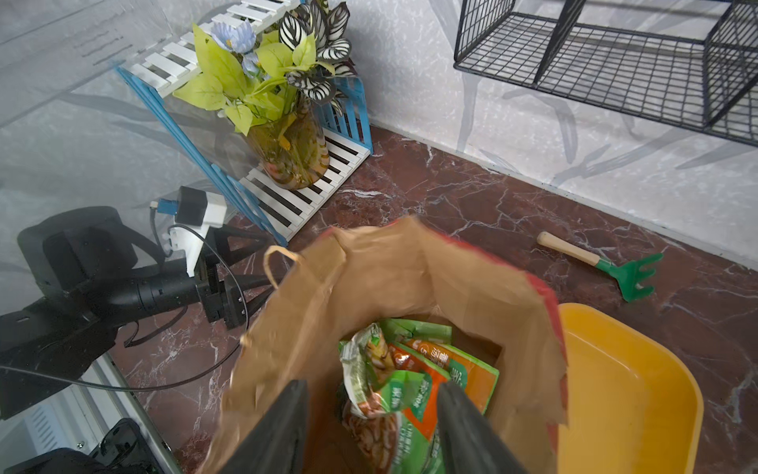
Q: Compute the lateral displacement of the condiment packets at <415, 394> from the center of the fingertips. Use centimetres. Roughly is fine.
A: 4 right
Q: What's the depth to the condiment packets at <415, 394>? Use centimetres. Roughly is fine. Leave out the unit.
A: 25
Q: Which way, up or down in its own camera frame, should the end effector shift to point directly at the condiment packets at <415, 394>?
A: down
